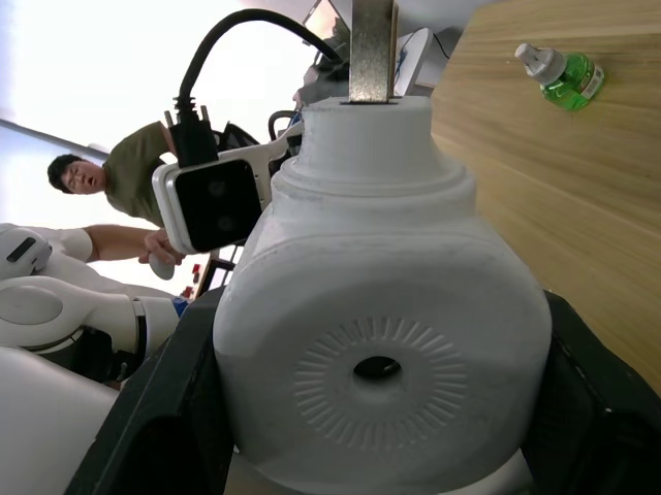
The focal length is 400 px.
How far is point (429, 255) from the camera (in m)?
0.06
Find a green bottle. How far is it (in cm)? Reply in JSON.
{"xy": [570, 77], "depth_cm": 35.0}
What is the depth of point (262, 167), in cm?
20.0
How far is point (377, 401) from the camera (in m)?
0.07
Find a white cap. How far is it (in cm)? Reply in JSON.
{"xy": [544, 64], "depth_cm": 34.4}
